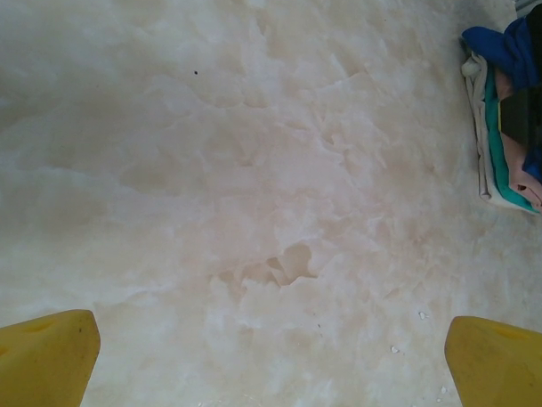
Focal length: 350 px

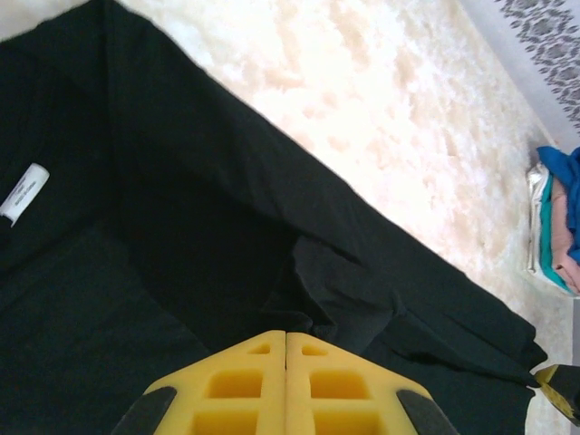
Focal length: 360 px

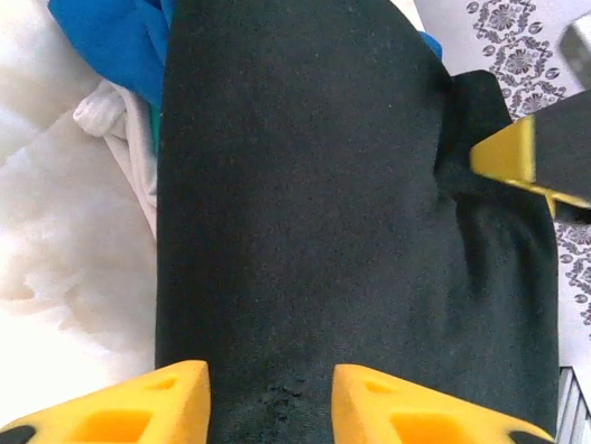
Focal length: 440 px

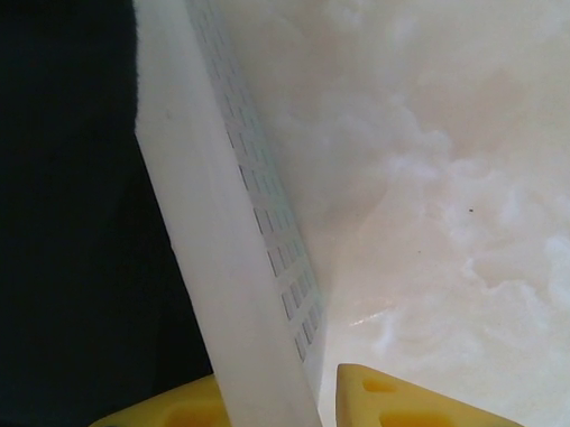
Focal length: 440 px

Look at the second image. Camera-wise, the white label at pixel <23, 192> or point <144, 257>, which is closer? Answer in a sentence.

The white label at pixel <23, 192> and point <144, 257> differ in depth, and the closer of them is the white label at pixel <23, 192>.

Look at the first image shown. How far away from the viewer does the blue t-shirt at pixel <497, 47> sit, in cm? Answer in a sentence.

Looking through the camera, the blue t-shirt at pixel <497, 47> is about 43.4 centimetres away.

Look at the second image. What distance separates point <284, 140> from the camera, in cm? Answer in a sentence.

Point <284, 140> sits 28.9 centimetres from the camera.

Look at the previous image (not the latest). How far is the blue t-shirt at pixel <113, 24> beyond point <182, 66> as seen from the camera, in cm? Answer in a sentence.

The blue t-shirt at pixel <113, 24> is farther from the camera than point <182, 66> by 3.4 centimetres.

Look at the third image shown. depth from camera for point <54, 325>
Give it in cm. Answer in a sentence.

In camera coordinates, point <54, 325> has a depth of 17.6 centimetres.

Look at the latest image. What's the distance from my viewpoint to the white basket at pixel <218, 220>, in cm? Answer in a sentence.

Measured from the camera, the white basket at pixel <218, 220> is 6.4 centimetres away.

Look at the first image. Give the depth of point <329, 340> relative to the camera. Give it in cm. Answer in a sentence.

The photo places point <329, 340> at a depth of 25.4 centimetres.

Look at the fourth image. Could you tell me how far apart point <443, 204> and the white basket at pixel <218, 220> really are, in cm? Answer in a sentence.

Measured in 3D, the distance from point <443, 204> to the white basket at pixel <218, 220> is 10.2 centimetres.

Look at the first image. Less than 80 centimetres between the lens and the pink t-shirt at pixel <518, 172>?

yep

